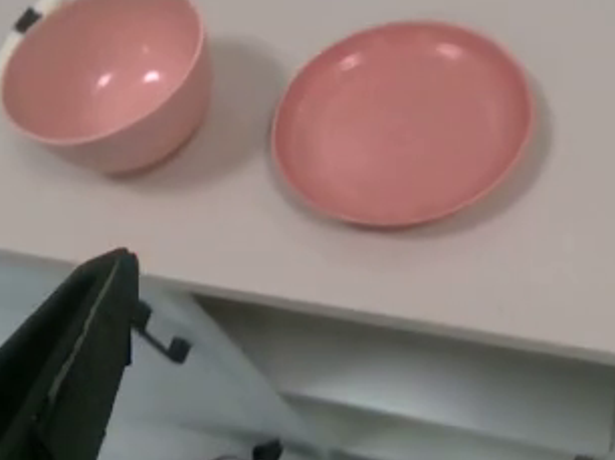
Hey, how wide's the utensil at <402, 111>? 6.8 in
